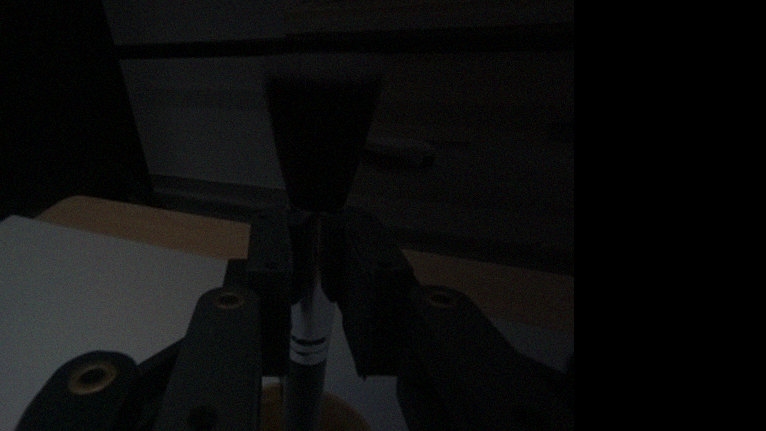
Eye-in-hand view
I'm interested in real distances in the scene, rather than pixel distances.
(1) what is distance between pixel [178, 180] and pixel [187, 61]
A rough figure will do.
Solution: 2 ft
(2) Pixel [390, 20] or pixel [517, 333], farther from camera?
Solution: pixel [390, 20]
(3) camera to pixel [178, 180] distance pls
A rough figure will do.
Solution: 6 ft
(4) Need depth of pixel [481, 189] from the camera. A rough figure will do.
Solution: 5 ft
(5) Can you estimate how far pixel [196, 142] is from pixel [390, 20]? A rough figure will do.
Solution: 3 ft
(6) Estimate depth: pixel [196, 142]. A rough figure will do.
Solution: 5 ft
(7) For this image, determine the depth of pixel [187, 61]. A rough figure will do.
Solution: 5 ft
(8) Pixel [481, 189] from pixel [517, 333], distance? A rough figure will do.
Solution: 5 ft
